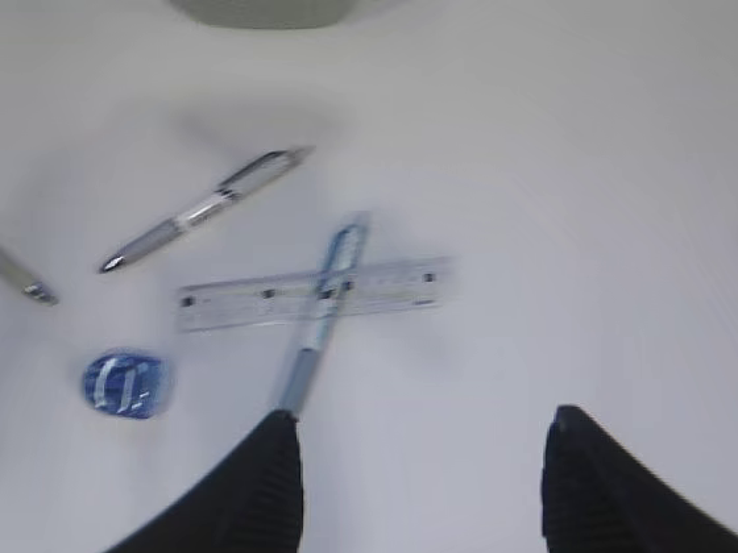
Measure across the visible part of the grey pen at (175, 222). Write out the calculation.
Real span ≈ 14.4 cm
Edge pixels: (99, 268), (302, 147)
Apparent span = √((302 − 99)² + (268 − 147)²) = 236 px
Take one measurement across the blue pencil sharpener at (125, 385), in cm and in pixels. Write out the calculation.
Real span ≈ 3.6 cm
Edge pixels: (120, 416), (131, 352)
Apparent span = √((131 − 120)² + (416 − 352)²) = 65 px
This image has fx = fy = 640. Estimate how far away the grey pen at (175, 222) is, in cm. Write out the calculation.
Distance = focal length × real span / apparent span = 640 × 14.4 / 236 = 39.1 cm
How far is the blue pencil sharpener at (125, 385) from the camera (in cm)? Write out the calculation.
Distance = focal length × real span / apparent span = 640 × 3.6 / 65 = 35.4 cm
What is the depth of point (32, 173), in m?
0.41
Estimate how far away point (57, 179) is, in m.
0.41
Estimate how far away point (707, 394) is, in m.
0.40
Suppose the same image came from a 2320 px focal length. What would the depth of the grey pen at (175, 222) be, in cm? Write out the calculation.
Distance = focal length × real span / apparent span = 2320 × 14.4 / 236 = 141.6 cm
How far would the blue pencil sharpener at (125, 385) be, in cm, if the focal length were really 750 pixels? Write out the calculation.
Distance = focal length × real span / apparent span = 750 × 3.6 / 65 = 41.5 cm
